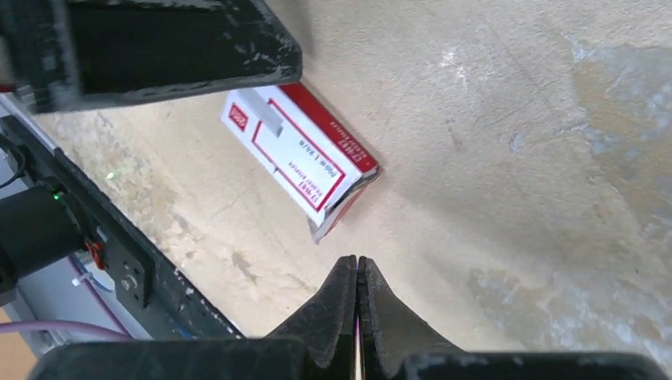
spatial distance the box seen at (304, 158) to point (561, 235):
9.7 centimeters
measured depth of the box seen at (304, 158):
17.6 centimeters
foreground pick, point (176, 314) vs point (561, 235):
point (561, 235)
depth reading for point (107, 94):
10.9 centimeters
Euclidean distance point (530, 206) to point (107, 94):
12.3 centimeters
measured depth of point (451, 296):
17.3 centimeters
